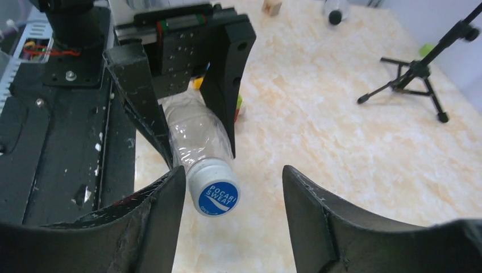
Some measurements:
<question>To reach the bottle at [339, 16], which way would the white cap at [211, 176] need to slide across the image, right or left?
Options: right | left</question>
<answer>right</answer>
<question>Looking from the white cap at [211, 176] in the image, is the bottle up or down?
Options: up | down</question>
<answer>up</answer>
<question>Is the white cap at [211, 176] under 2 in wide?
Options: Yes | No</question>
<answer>Yes</answer>
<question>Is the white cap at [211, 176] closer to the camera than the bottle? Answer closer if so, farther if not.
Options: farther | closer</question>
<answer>closer</answer>
